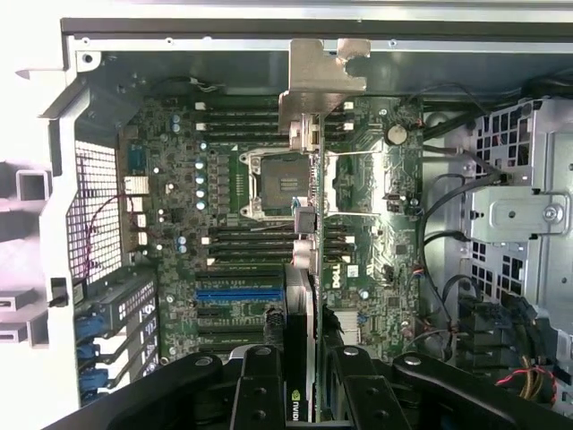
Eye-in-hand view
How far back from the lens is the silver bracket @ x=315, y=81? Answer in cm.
11 cm
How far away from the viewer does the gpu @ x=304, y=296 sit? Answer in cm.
14 cm
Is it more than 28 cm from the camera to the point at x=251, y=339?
yes
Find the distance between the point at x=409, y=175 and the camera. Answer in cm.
37 cm
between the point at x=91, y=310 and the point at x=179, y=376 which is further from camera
the point at x=91, y=310
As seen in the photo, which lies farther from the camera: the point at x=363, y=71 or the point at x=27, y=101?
the point at x=27, y=101
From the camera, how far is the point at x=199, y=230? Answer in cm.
37 cm
